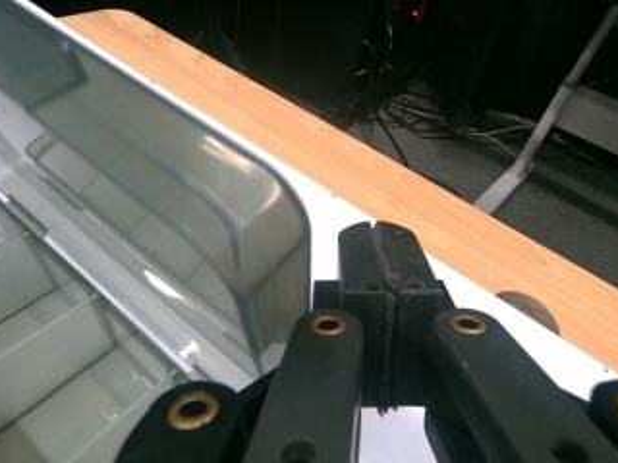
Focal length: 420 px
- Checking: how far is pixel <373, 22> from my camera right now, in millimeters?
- About 1488 millimeters
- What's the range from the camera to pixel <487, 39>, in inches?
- About 48.7 inches
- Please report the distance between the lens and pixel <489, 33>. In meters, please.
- About 1.230 meters
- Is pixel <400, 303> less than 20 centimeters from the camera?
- Yes
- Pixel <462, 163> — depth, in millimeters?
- About 1536 millimeters
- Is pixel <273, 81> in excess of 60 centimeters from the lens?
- Yes
